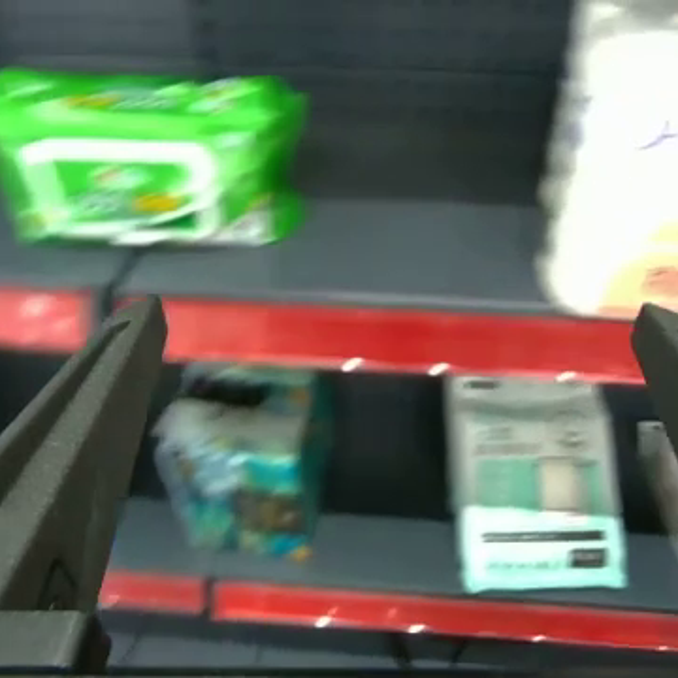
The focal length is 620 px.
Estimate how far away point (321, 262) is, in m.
0.428
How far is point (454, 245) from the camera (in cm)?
44.8
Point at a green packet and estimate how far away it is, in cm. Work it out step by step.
Location: (138, 159)
Opposite edges: (120, 244), (127, 76)
Size in pixels = √((127 − 120)² + (244 − 76)²) = 168 px
Physical size ≈ 11.2 cm
Depth = focal length × physical size / size in pixels = 620 × 11.2 / 168 = 41.3 cm
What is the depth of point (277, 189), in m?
0.434
